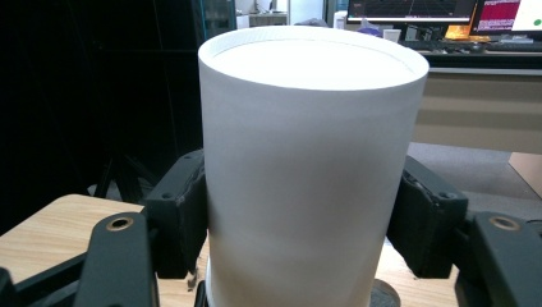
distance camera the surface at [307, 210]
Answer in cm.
5.9 cm
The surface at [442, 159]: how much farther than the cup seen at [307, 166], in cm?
180.5 cm
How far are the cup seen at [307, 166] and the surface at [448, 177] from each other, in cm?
195.1 cm
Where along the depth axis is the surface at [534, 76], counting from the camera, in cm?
112.1 cm
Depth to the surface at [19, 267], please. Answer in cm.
37.2 cm
